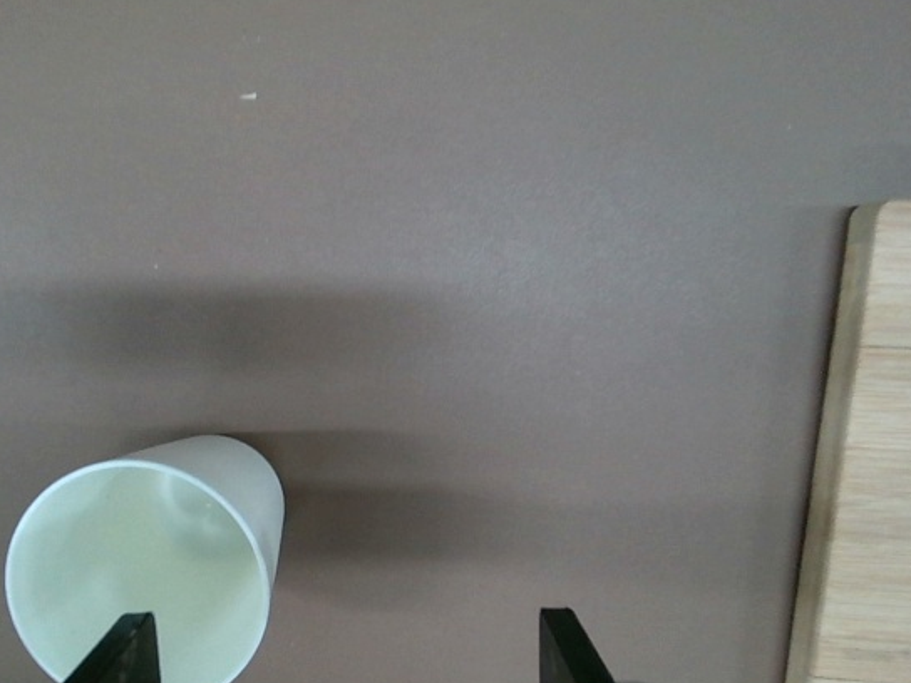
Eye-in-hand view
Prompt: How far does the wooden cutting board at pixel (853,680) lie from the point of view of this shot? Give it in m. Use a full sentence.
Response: The photo places the wooden cutting board at a depth of 0.249 m.

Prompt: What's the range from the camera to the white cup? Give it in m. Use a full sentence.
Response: The z-distance from the camera to the white cup is 0.256 m.

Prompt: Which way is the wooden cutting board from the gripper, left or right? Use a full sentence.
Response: To bring the tool in line with the wooden cutting board, nudge it right.

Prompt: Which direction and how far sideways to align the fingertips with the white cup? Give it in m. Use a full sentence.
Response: To be in line with the white cup, the fingertips should slide 0.078 m to the left.

